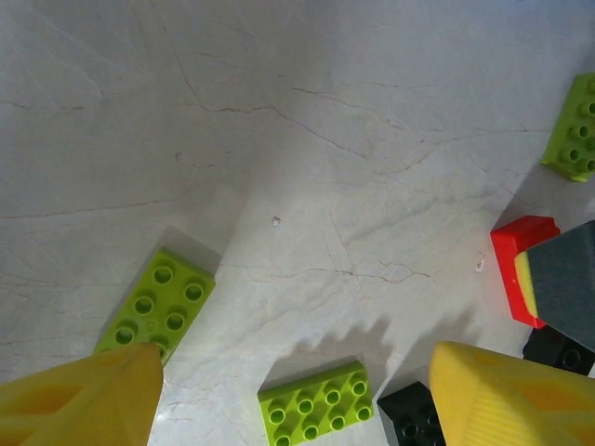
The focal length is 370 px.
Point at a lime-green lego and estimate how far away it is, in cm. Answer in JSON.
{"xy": [304, 409], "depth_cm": 19.9}
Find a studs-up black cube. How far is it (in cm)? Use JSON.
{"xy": [407, 411], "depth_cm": 20.8}
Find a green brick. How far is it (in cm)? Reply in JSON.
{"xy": [569, 155], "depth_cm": 22.6}
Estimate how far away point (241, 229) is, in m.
0.20
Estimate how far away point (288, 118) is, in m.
0.20
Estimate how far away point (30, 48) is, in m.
0.17
